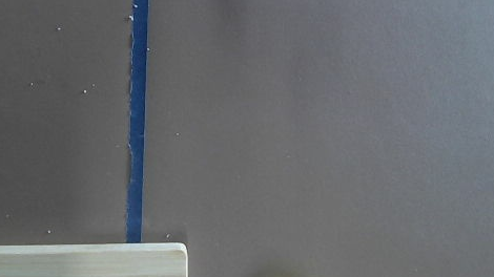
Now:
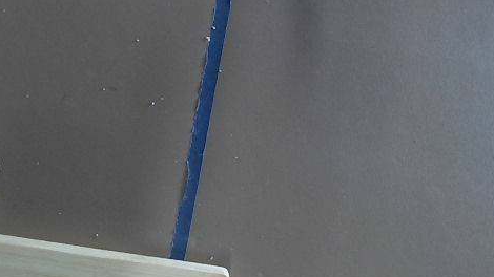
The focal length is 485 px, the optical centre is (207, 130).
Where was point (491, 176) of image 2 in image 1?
[425, 116]
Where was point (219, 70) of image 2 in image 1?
[147, 49]
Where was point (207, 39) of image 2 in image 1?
[130, 18]
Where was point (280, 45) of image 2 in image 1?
[204, 15]
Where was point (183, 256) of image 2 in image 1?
[139, 238]
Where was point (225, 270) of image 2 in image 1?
[182, 245]
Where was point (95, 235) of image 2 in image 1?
[47, 232]
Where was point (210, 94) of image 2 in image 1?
[142, 74]
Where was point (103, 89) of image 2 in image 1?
[31, 84]
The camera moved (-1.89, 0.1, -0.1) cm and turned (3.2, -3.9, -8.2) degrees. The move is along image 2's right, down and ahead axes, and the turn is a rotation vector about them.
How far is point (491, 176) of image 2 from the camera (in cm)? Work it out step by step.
In image 1: (425, 116)
Lens distortion: small
Corrected for the turn = (425, 116) rotated by (-3.2, 3.9, 8.2) degrees = (464, 178)
Disparity in x = 464 − 491 = -27 px
Pixels from centre = 464 − 207 = 257 px
Depth = (focal length × move right − pixels from centre × move ahead) / disparity = (485 × (-1.89) − 257 × (-0.1)) / (-27) = (-916.65 − (-25.7)) / (-27) = -890.95 / (-27) = 33.0 cm
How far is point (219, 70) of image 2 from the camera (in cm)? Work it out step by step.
In image 1: (147, 49)
Lens distortion: small
Corrected for the turn = (147, 49) rotated by (-3.2, 3.9, 8.2) degrees = (191, 72)
Disparity in x = 191 − 219 = -28 px
Pixels from centre = 191 − 207 = -16 px
Depth = (focal length × move right − pixels from centre × move ahead) / disparity = (485 × (-1.89) − (-16) × (-0.1)) / (-28) = (-916.65 − 1.6) / (-28) = -918.25 / (-28) = 32.8 cm
